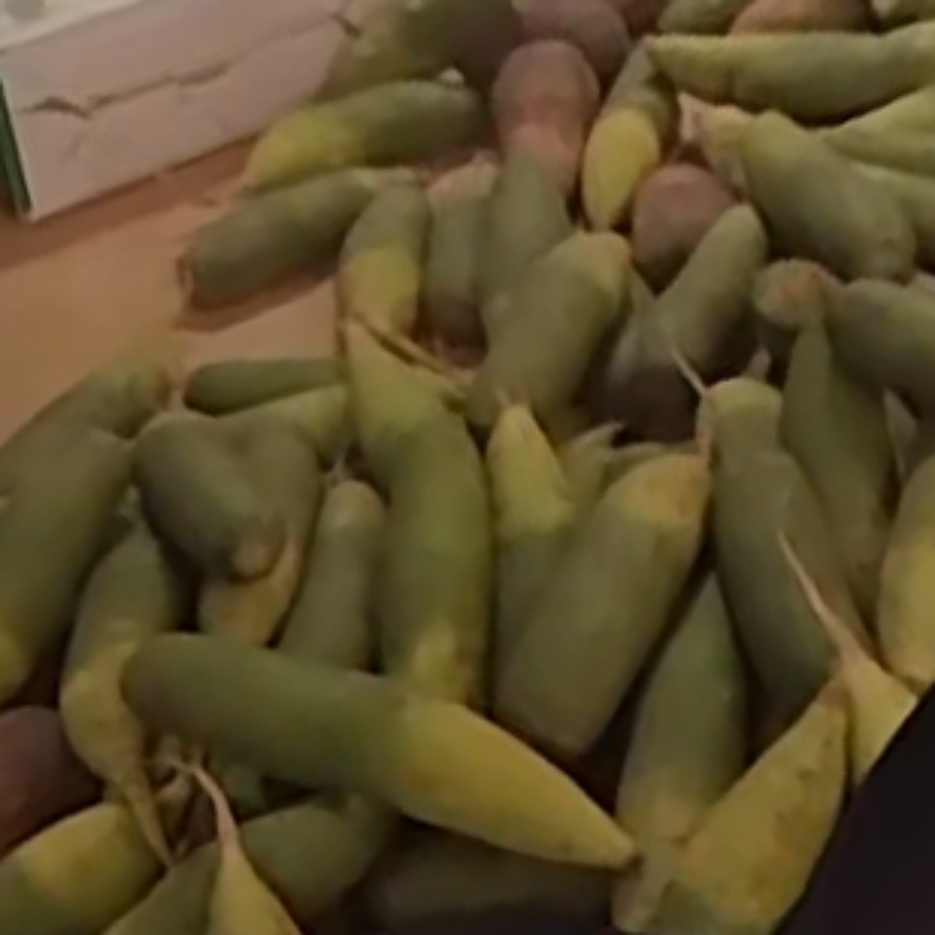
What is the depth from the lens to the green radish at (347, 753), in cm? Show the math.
Edge pixels: (123, 685), (632, 844)
Real size across the view ≈ 24.5 cm
Size in the image = √((632 − 123)² + (844 − 685)²) = 533 px
Focal length ≈ 1880 px
Depth = focal length × real size ÷ size in the image = 1880 × 24.5 ÷ 533 = 86.4 cm
